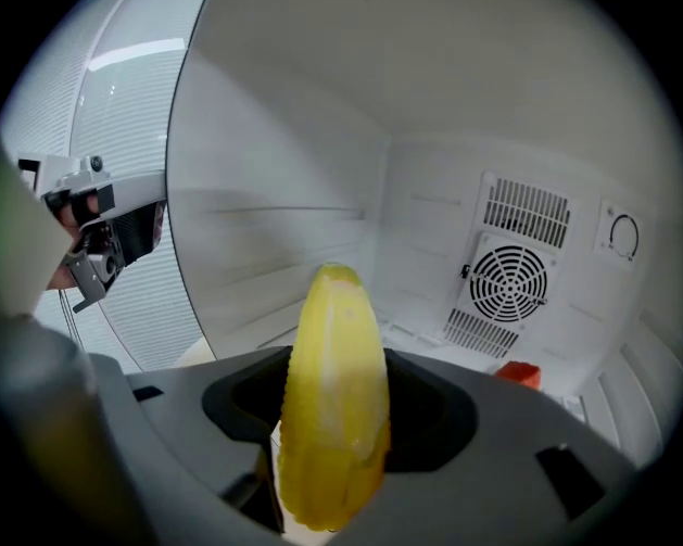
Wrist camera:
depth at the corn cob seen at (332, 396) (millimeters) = 64
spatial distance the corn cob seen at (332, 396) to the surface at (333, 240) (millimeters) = 141
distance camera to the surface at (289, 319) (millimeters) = 161
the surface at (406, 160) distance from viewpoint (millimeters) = 160
